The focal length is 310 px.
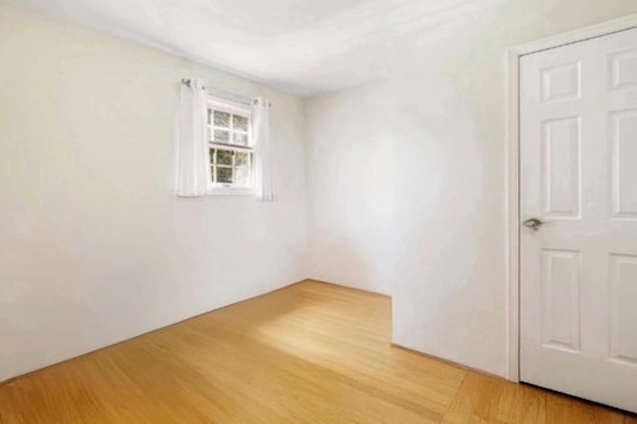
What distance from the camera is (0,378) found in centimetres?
177

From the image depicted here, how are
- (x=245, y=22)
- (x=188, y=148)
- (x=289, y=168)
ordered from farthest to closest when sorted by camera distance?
1. (x=289, y=168)
2. (x=188, y=148)
3. (x=245, y=22)

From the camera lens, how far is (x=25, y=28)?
1817 millimetres

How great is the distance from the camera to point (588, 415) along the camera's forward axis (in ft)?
6.15

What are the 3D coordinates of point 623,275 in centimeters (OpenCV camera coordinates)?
(159, 33, 189)

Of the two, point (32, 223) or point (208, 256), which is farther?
point (208, 256)

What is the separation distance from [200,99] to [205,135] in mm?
344

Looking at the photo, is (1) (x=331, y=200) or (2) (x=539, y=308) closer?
(2) (x=539, y=308)

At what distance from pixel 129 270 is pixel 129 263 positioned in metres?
0.06

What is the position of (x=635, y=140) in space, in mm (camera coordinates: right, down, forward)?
(1612, -376, 1825)

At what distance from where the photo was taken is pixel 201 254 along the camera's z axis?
3.01 meters

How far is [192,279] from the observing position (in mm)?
2928

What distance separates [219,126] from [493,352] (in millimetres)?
3042

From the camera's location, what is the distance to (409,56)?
8.05ft

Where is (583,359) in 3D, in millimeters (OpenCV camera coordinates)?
(1458, 826, 1982)

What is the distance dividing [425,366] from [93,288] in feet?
8.34

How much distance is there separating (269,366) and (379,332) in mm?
1063

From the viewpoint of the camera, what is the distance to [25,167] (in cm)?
184

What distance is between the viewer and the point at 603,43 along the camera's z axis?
1860 millimetres

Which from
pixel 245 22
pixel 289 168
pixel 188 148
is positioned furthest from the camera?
pixel 289 168

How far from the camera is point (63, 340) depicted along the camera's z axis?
206 centimetres

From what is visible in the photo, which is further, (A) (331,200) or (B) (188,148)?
(A) (331,200)

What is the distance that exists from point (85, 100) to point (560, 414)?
3.64 metres
